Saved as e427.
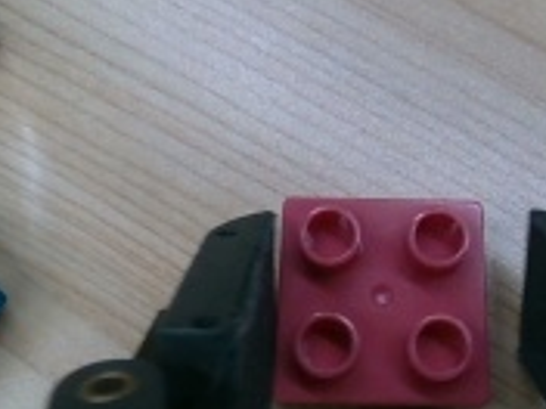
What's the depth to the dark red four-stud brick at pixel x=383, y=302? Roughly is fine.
89 millimetres.

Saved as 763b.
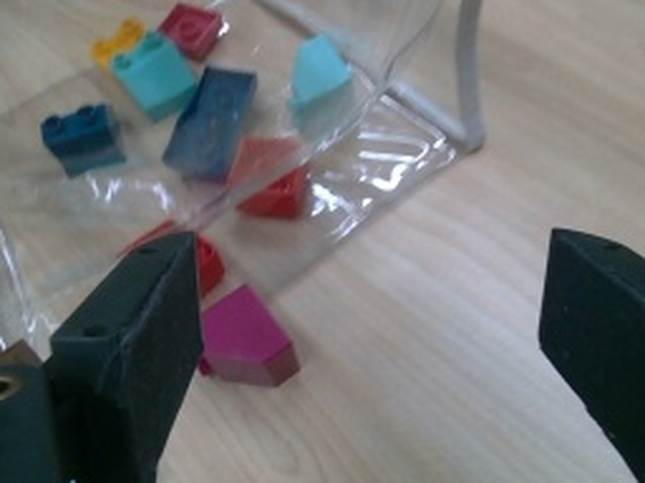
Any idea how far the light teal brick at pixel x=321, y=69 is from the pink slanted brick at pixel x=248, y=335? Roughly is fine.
138 millimetres.

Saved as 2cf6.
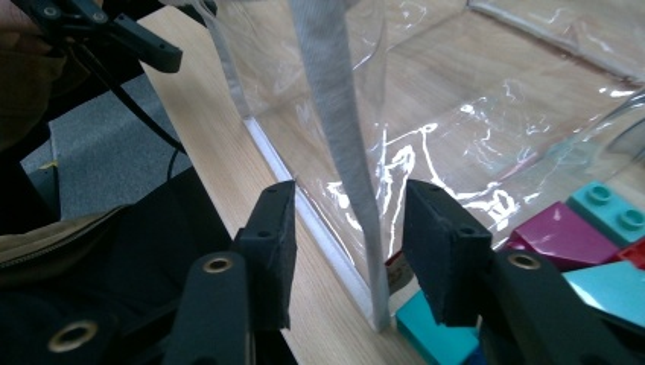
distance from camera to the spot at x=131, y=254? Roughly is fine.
338 millimetres.

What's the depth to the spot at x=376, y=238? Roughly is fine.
120 millimetres.

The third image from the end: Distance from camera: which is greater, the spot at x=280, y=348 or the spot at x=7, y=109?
The spot at x=7, y=109.

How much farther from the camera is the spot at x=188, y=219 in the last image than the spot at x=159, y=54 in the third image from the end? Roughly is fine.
222 millimetres.

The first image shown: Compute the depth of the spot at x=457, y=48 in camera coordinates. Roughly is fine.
124 millimetres.

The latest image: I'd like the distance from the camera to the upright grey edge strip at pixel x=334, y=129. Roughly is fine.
105 millimetres.

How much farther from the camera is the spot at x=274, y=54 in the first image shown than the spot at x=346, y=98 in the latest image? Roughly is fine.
25 millimetres.

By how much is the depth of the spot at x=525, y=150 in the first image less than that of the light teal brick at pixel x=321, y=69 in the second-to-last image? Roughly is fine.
151 millimetres.

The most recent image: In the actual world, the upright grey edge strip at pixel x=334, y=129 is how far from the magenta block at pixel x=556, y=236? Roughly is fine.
126 millimetres.

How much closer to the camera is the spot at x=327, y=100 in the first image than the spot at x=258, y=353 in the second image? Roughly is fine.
76 millimetres.

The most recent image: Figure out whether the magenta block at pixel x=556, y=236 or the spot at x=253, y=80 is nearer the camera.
The magenta block at pixel x=556, y=236.

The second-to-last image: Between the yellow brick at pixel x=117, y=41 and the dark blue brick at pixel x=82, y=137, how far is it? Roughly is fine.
78 millimetres.

